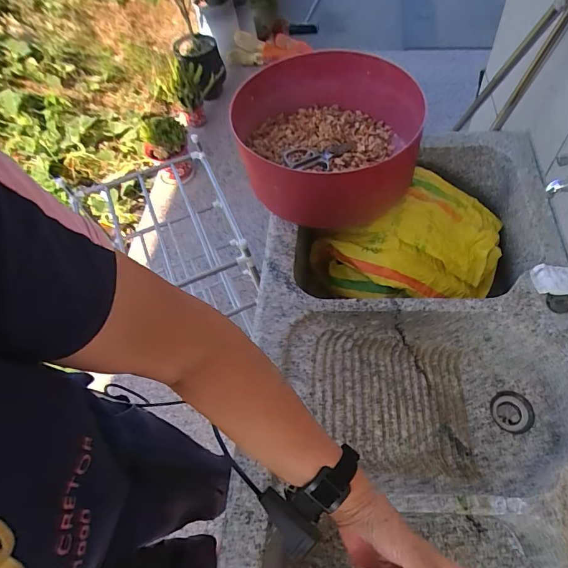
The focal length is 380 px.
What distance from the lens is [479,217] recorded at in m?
0.75

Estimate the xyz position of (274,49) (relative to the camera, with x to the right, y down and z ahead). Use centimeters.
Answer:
(-1.7, -115.3, 201.4)

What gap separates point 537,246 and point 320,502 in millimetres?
586

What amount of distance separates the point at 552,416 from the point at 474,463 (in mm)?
154

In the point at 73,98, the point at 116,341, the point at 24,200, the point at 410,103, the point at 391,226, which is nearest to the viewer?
the point at 24,200

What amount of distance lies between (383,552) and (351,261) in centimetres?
51.2

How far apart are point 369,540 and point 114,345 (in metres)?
0.28

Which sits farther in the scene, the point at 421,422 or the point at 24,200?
the point at 421,422

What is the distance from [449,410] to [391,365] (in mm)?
119

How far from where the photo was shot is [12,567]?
0.695 feet

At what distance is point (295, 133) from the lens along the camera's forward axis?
0.79 m

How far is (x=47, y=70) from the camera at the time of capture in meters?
2.34

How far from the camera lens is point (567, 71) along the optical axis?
0.66 meters

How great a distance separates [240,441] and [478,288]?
1.898 feet

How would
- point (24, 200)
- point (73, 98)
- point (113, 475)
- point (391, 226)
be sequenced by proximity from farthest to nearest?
point (73, 98) > point (391, 226) > point (113, 475) > point (24, 200)

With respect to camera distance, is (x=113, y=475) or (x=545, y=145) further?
(x=545, y=145)

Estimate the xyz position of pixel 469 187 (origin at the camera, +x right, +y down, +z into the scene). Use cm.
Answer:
(44.8, -22.9, 87.0)

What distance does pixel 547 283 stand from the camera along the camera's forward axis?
1.872 ft

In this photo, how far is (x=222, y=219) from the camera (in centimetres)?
168.0

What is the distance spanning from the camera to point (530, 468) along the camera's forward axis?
20.11 inches

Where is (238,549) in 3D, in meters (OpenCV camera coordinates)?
(-0.052, 0.332, 0.465)

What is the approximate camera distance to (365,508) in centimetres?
33.7

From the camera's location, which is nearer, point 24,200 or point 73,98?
point 24,200
